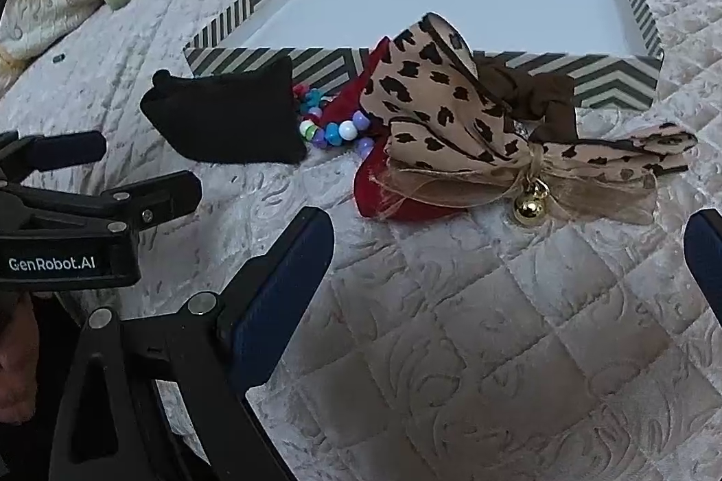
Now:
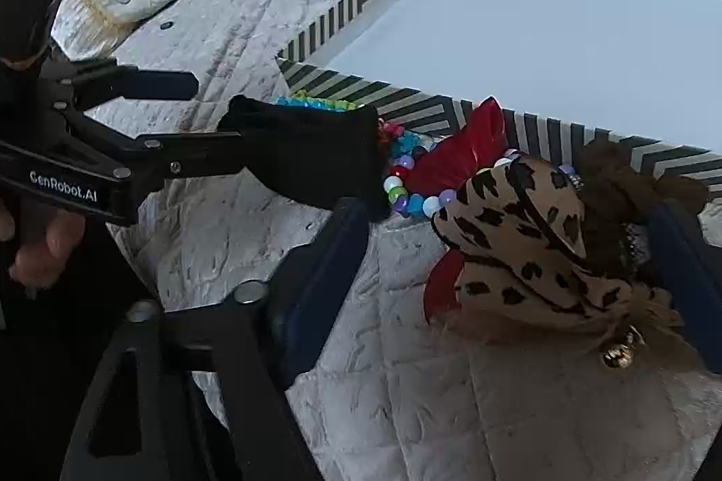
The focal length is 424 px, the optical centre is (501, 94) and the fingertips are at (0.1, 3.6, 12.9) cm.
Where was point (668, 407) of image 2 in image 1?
[590, 250]
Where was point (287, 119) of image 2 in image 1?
[206, 83]
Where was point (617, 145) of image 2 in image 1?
[493, 58]
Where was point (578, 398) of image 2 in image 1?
[508, 255]
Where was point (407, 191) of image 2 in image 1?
[321, 126]
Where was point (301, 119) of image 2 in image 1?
[220, 82]
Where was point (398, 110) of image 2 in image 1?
[304, 73]
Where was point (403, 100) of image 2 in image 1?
[308, 60]
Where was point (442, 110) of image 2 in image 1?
[342, 62]
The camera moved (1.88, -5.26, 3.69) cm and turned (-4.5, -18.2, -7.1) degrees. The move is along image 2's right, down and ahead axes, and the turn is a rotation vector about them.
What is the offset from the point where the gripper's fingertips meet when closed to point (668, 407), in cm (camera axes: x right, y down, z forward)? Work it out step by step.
Same point in image 1: (590, 250)
Lens distortion: too large to triangulate
Depth ≈ 11.2 cm
Right of the camera ≈ 5.9 cm
Down from the camera ≈ 11.2 cm
From the fingertips = (right, down, depth) - fingertips = (5.9, 11.2, 11.2) - (0.1, 3.6, 12.9) = (5.8, 7.6, -1.7) cm
Between the fingers? no
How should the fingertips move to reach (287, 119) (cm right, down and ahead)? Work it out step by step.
Same point in image 1: (206, 83)
Lens distortion: too large to triangulate
Depth ≈ 19.3 cm
Right of the camera ≈ -10.8 cm
Down from the camera ≈ 1.3 cm
From the fingertips = (right, down, depth) - fingertips = (-10.8, 1.3, 19.3) - (0.1, 3.6, 12.9) = (-10.9, -2.3, 6.4) cm
Between the fingers? no
